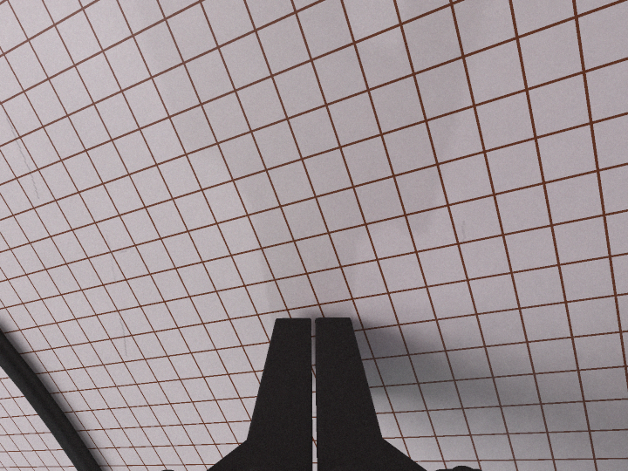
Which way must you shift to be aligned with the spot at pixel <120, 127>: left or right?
Left
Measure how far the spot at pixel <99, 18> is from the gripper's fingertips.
90 mm
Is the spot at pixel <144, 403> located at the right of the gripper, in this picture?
No
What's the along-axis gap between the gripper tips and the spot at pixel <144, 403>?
22 mm
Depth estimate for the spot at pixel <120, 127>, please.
100 mm
